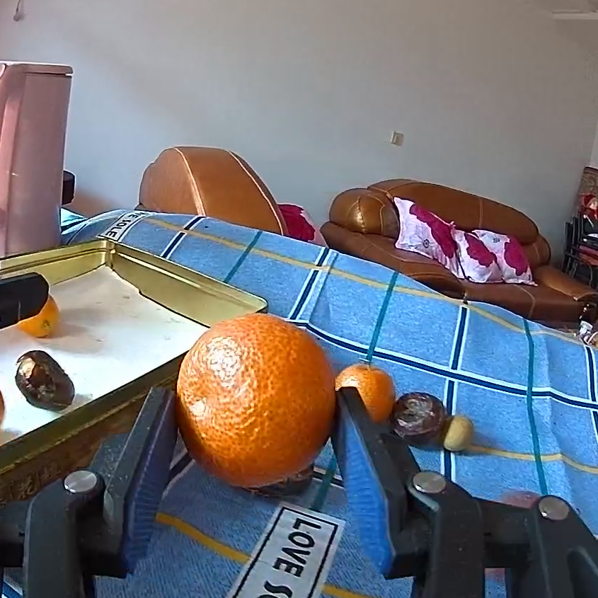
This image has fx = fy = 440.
- In standard pixel coordinates, does the orange fruit at pixel 255,381 have a smaller x-coordinate than the dark brown fruit at pixel 42,381?
- no
- To push the dark brown fruit at pixel 42,381 aside, should the gripper travel along the right or left part of the frame?
- left
